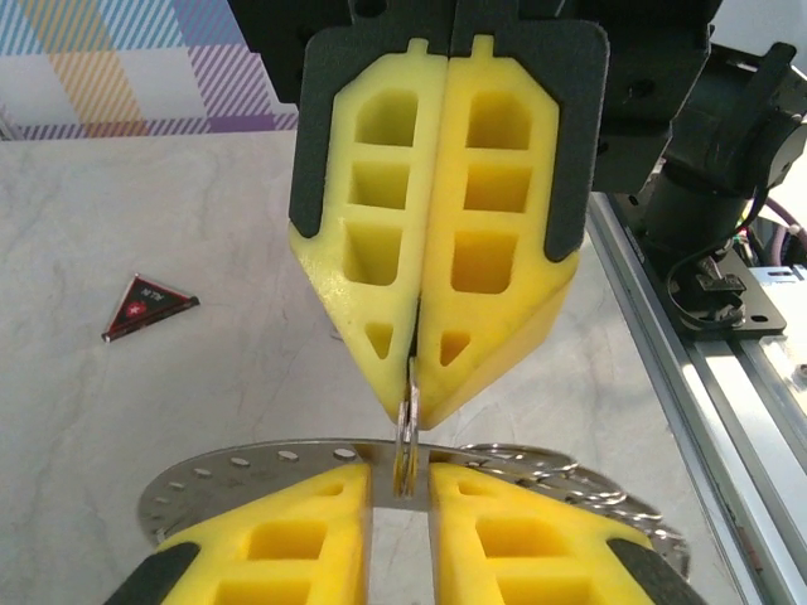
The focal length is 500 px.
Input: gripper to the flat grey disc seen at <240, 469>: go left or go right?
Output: Left, that's it.
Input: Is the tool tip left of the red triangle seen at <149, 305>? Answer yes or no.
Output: no
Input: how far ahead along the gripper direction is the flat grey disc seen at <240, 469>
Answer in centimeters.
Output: 1cm ahead.
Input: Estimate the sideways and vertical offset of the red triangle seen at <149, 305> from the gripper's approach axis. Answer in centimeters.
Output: The gripper should go 19cm left and 9cm down.
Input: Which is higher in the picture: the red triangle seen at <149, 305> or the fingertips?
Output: The red triangle seen at <149, 305> is higher in the picture.
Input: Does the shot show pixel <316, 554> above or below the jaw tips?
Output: In the shot, pixel <316, 554> is below the jaw tips.
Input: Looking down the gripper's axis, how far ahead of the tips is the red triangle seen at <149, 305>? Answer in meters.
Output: 0.26m along the approach axis.
